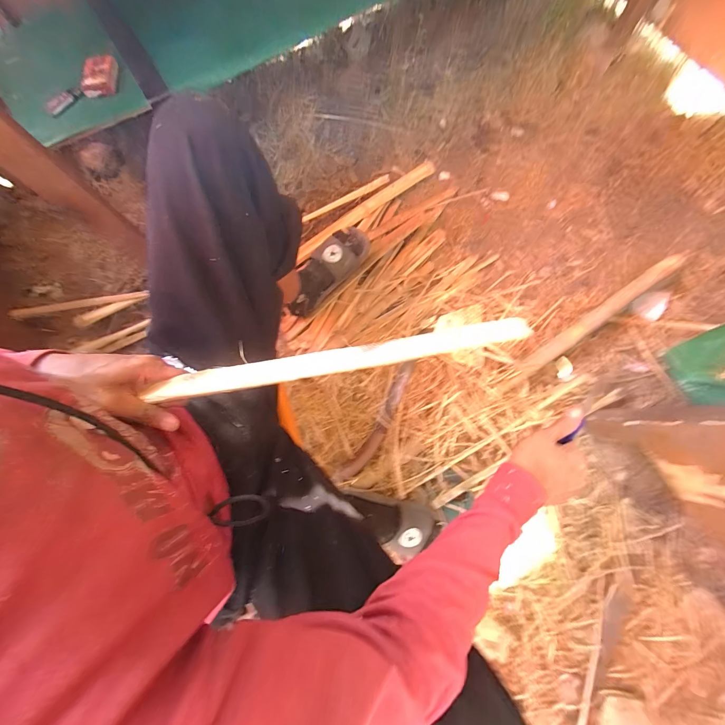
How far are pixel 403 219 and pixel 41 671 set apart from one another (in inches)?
36.84

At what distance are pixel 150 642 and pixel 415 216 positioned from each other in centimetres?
92.5

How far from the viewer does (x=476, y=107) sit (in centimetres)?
100.9

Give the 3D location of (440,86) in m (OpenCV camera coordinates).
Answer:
(0.254, -0.898, 0.999)

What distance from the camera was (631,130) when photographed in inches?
38.62

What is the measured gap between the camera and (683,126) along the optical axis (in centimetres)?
97.9

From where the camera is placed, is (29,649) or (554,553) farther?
(554,553)

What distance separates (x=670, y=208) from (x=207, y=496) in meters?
1.341

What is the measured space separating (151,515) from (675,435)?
721mm

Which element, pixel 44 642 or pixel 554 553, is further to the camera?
pixel 554 553

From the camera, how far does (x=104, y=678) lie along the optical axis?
12.8cm

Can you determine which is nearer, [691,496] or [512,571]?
[691,496]

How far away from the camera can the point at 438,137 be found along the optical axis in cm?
93.0

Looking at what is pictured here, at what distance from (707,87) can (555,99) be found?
1.792 feet

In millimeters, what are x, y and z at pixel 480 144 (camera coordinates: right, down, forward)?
(358, -661, 931)

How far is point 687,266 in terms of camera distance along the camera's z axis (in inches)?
32.49

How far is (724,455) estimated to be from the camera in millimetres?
451

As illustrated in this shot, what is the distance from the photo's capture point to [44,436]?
7.52 inches

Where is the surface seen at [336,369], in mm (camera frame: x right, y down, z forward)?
(-25, 6, 292)

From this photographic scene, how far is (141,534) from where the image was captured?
203 millimetres

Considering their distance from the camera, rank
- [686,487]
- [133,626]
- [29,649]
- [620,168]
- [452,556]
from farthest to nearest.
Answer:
1. [620,168]
2. [686,487]
3. [452,556]
4. [133,626]
5. [29,649]

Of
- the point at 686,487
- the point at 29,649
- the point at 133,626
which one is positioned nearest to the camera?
the point at 29,649

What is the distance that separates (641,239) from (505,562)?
935 mm
